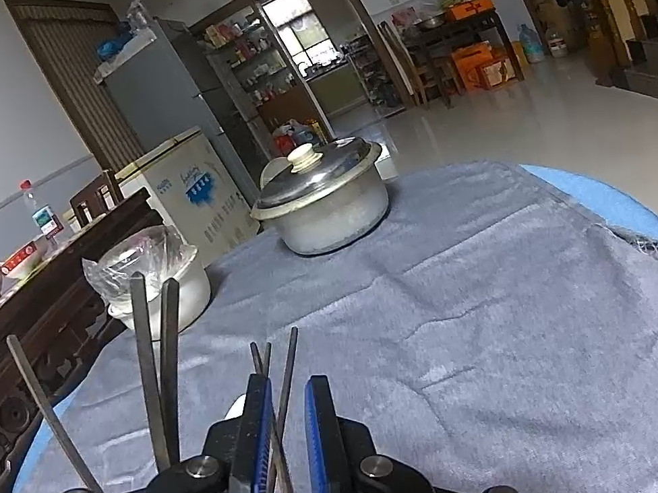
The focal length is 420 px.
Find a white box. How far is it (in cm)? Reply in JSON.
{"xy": [183, 174], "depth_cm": 220.0}
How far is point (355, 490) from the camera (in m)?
0.075
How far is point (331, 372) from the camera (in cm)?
38.0
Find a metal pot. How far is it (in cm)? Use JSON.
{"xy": [329, 199], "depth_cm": 55.0}
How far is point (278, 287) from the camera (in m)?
0.597
